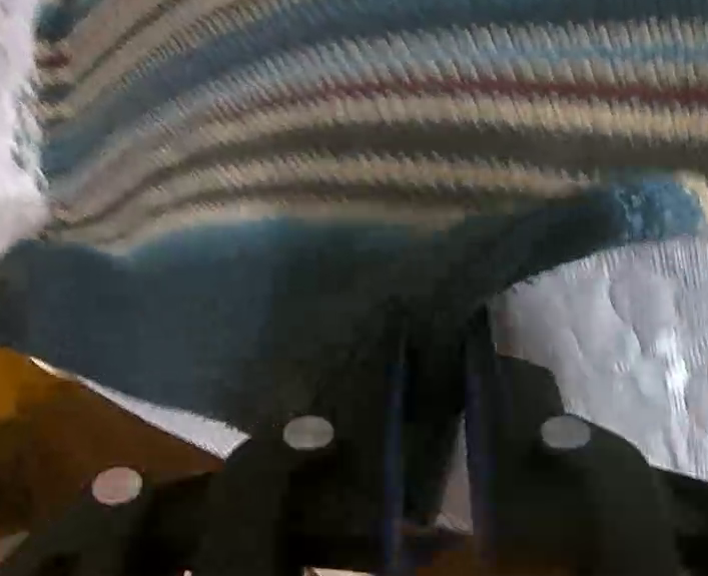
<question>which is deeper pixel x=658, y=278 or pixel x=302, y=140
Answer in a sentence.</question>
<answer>Of pixel x=658, y=278 and pixel x=302, y=140, the one with the larger depth is pixel x=302, y=140.</answer>
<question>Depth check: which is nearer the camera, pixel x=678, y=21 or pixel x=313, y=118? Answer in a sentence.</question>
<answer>Of pixel x=678, y=21 and pixel x=313, y=118, the camera is closer to pixel x=678, y=21.</answer>
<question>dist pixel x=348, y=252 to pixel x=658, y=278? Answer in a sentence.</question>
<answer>The estimated distance from pixel x=658, y=278 to pixel x=348, y=252 is 0.119 m.</answer>
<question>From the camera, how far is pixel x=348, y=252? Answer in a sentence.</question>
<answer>The camera sees pixel x=348, y=252 at a depth of 0.246 m.</answer>
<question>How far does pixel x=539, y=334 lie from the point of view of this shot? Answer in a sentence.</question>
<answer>Seen from the camera, pixel x=539, y=334 lies at a depth of 0.210 m.</answer>
